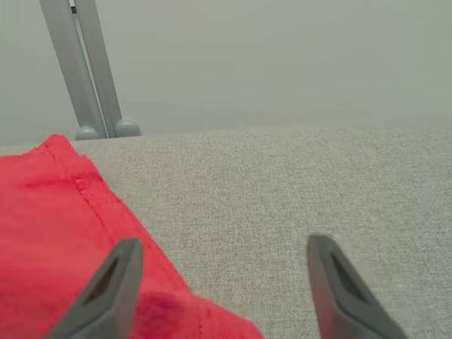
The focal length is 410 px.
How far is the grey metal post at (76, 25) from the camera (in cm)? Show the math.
Physical span ≈ 7.6 cm
Endpoints: (49, 33), (99, 19)
Span in the image = √((99 − 49)² + (33 − 19)²) = 52 px
Depth = focal length × physical span ÷ span in the image = 410 × 7.6 ÷ 52 = 59.9 cm
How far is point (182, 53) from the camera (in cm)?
62.2
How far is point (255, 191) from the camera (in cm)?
26.9
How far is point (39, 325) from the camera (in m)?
0.157
